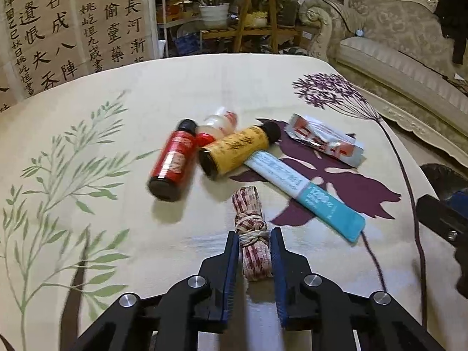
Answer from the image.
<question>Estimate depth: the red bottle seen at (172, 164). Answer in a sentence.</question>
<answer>The red bottle seen at (172, 164) has a depth from the camera of 0.142 m.</answer>
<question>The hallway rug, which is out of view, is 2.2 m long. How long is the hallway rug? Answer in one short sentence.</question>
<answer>The hallway rug is 2.2 m long.</answer>
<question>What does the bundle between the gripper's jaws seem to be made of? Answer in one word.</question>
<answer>Cloth</answer>
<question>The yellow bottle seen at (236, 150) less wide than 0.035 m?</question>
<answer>Yes.</answer>
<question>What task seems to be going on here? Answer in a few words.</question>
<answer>Picking up small items</answer>
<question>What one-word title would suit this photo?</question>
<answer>Tabletop</answer>
